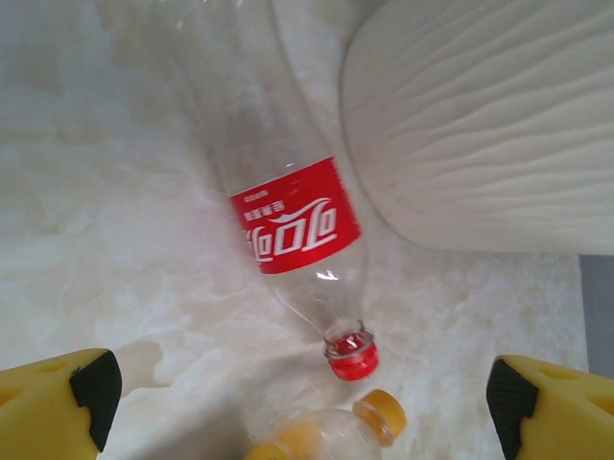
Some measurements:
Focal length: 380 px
Is it more than 39 centimeters from the camera to the red-label bottle at pixel (293,220)?
A) No B) Yes
Answer: A
What's the camera's distance to the ribbed bin wall at pixel (480,125)?
A) 6.2 centimeters B) 11.0 centimeters C) 3.5 centimeters D) 19.5 centimeters
Answer: D
Estimate the distance that separates the red-label bottle at pixel (293,220) and the ribbed bin wall at pixel (480,125).
A) 2.5 centimeters B) 5.3 centimeters C) 11.0 centimeters
Answer: C
Please report the distance between the lens and point (413,183).
A) 54.3 centimeters B) 36.9 centimeters C) 25.0 centimeters
Answer: C
Is it point (610,159) or point (442,158) that's farther from the camera?
A) point (610,159) B) point (442,158)
Answer: B
i need the depth for point (590,402)
A) 3.0 centimeters B) 6.7 centimeters
Answer: B
depth from camera for point (217,369)
A) 38.1 centimeters B) 21.2 centimeters
Answer: B
